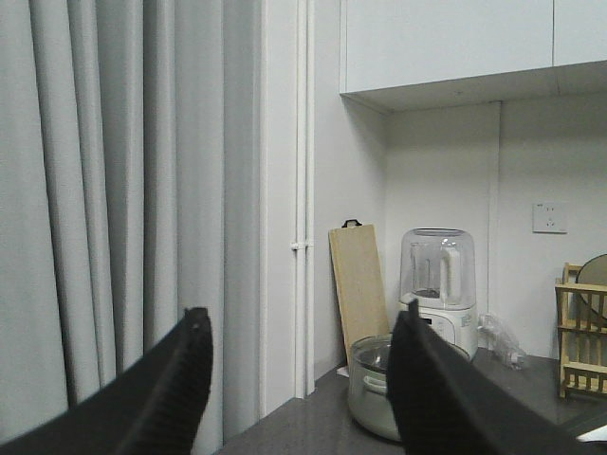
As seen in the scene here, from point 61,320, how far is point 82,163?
212 mm

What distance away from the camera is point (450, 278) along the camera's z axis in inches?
50.03

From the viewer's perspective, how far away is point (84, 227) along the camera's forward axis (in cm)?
63.7

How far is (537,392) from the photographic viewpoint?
1096mm

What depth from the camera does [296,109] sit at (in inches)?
43.09

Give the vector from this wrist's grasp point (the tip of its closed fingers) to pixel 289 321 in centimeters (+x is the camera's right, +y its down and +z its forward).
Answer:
(-3.2, 22.4, 94.5)

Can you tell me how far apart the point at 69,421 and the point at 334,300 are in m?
1.194

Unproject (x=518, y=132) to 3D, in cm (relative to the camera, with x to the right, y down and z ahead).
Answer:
(63.3, -22.6, 139.3)

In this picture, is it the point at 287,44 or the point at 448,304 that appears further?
the point at 448,304

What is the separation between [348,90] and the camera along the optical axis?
1.285 m

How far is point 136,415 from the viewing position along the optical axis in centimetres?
6.8

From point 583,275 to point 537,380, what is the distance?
0.312 m

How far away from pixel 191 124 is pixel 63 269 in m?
0.330

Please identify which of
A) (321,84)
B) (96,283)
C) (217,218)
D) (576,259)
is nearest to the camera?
(96,283)

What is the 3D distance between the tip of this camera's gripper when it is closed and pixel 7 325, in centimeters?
58.8

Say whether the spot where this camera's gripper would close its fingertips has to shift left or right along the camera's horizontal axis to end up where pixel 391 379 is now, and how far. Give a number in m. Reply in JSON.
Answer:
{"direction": "right", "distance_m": 0.021}

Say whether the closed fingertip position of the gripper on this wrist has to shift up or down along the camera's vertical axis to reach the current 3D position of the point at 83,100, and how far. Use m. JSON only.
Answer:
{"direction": "up", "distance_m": 0.179}

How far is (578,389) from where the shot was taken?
1.065 metres

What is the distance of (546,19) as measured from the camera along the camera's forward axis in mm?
1048

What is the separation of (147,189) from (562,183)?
1.146 m

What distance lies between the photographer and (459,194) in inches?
57.99

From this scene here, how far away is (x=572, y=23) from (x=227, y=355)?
1.009m

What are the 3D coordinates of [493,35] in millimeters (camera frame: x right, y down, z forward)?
(443, -405, 1104)

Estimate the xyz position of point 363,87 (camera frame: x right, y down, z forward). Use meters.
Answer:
(0.161, -0.327, 1.264)

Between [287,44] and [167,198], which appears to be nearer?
[167,198]

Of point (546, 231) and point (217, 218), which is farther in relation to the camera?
point (546, 231)

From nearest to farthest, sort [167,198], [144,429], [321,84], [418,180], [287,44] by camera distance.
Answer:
[144,429]
[167,198]
[287,44]
[321,84]
[418,180]
